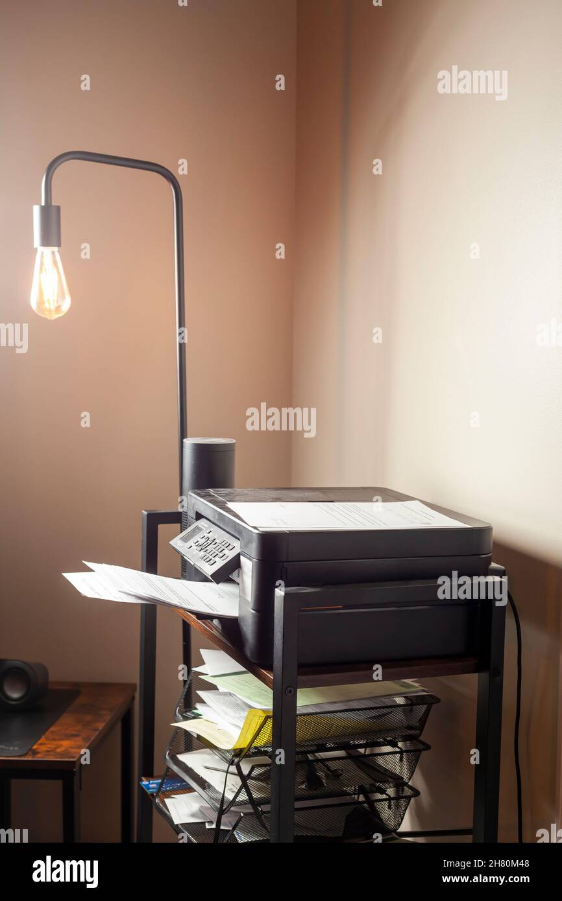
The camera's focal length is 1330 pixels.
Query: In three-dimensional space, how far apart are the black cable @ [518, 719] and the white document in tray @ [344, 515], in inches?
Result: 14.7 inches.
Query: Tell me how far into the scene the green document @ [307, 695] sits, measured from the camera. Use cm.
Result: 187.8 centimetres.
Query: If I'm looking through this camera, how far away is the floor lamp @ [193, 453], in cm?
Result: 233.9 centimetres.
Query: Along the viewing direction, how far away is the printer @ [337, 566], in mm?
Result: 1775 millimetres.
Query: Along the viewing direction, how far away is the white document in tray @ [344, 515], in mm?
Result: 1885 millimetres.
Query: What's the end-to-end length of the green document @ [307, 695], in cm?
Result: 31.6 centimetres.
